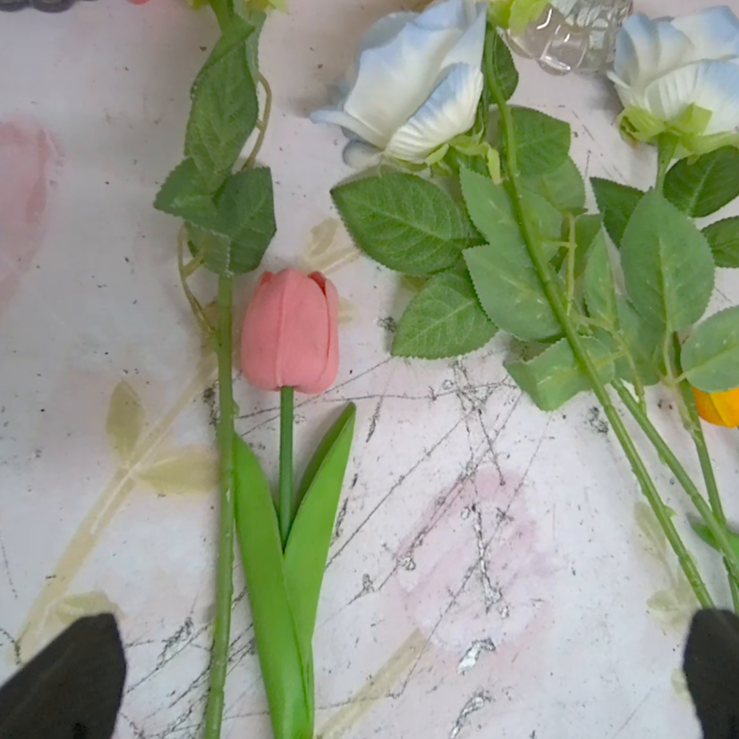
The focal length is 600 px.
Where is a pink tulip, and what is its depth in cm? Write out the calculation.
Location: (291, 333)
Opposite edges: (285, 387), (298, 270)
Apparent size = √((298 - 285)² + (387 - 270)²) = 118 px
True size ≈ 4.0 cm
Distance from the camera = focal length · true size / apparent size = 600 · 4.0 / 118 = 20.3 cm
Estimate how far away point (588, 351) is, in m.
0.268
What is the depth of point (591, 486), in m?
0.280
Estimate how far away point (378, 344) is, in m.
0.259
